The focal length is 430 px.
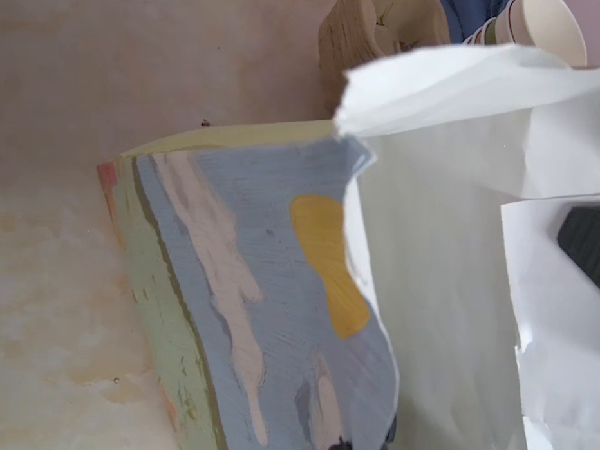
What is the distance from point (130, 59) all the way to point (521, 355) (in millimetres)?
365

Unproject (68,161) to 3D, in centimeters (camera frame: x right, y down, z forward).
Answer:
(-16.9, -4.4, 34.5)

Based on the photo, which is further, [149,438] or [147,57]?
[147,57]

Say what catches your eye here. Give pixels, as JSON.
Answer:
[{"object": "paper bag", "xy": [450, 270]}]

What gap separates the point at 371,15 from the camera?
0.370 metres

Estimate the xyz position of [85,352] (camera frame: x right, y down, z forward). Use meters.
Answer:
(-0.146, 0.083, 0.321)

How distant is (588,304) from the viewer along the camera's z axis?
15.3 cm

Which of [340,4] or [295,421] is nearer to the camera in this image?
[295,421]

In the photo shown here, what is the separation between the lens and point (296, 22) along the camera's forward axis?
478 millimetres

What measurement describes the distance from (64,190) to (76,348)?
107 millimetres

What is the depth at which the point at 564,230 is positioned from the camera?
0.147 meters

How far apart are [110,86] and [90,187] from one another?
0.082 meters

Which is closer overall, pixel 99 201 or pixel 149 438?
pixel 149 438

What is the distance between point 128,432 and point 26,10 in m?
0.304

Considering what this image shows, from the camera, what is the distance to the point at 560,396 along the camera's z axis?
16.1 centimetres

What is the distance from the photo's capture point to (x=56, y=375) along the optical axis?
1.022ft

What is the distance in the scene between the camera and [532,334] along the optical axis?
16.2 cm

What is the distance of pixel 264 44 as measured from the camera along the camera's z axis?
0.451m
